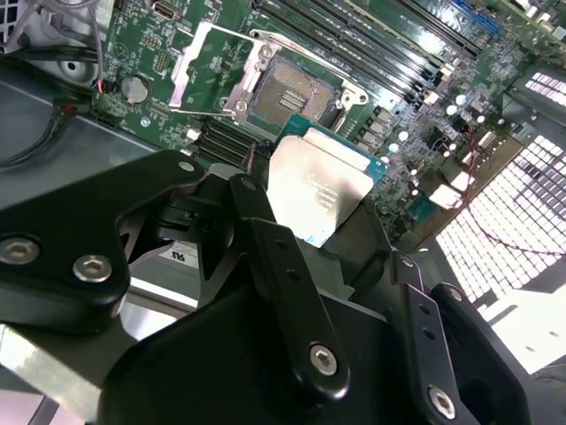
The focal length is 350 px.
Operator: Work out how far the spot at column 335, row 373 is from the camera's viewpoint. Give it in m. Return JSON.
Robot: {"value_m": 0.062}
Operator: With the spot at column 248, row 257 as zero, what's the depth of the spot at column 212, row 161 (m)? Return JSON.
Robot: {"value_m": 0.221}
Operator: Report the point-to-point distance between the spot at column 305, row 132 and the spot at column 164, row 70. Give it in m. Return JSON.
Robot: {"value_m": 0.178}
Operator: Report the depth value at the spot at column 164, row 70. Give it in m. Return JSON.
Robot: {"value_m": 0.266}
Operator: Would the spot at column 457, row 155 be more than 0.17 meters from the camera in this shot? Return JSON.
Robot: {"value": true}
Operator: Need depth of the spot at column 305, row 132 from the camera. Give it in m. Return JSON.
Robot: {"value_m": 0.139}
